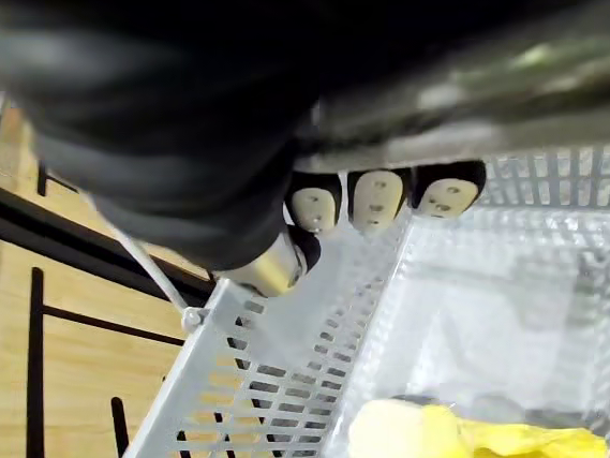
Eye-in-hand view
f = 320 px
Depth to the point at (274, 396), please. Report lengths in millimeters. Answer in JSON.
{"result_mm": 236}
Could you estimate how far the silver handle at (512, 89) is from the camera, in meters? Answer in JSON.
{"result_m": 0.048}
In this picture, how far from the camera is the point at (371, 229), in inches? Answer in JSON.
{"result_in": 4.3}
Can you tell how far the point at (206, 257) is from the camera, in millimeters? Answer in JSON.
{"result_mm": 79}
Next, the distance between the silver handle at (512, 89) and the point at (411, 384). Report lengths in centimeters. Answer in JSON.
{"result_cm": 29.3}
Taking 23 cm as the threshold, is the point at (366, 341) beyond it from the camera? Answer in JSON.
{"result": true}
